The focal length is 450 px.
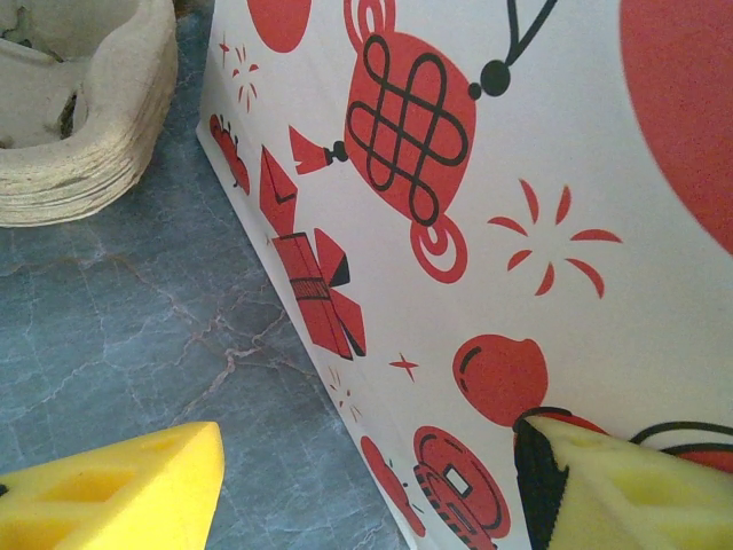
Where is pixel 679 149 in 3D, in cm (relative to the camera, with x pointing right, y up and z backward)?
(4.1, 1.6, -5.7)

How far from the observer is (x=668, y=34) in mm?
55

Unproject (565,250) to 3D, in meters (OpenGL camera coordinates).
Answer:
(0.034, 0.004, -0.076)

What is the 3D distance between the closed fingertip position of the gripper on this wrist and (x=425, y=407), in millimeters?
39

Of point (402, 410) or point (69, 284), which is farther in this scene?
point (69, 284)

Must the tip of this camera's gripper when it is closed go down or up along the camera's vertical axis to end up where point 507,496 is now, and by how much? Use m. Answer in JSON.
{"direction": "down", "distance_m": 0.020}

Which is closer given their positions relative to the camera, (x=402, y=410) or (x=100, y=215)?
(x=402, y=410)

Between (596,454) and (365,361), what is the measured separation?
3.31 inches

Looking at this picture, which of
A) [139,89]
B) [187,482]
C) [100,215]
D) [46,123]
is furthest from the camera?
[100,215]

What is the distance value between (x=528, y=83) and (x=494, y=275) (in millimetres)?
36

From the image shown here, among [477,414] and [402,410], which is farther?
[402,410]

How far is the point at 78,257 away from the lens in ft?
0.577

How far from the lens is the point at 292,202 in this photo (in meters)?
0.148

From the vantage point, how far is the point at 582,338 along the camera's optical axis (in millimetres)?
78

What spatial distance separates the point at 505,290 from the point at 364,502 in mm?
135

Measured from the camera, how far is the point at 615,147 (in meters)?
0.064

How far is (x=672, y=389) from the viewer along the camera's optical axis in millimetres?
68

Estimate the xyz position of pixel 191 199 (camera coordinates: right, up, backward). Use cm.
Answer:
(-7.6, 3.4, -20.2)

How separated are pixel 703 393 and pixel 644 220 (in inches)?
1.04

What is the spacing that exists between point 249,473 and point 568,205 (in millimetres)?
154

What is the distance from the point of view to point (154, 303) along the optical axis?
0.593 ft

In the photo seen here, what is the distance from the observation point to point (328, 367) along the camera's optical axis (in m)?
0.178

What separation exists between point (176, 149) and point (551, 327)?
0.185 meters

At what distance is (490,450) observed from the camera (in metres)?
0.111

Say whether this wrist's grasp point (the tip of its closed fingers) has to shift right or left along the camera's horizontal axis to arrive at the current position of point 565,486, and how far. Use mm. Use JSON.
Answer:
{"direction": "right", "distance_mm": 31}

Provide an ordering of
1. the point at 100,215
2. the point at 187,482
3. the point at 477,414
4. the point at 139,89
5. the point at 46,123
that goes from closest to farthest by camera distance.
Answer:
1. the point at 187,482
2. the point at 477,414
3. the point at 139,89
4. the point at 46,123
5. the point at 100,215

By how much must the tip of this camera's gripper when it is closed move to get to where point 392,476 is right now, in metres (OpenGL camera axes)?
(0.010, -0.040, -0.074)
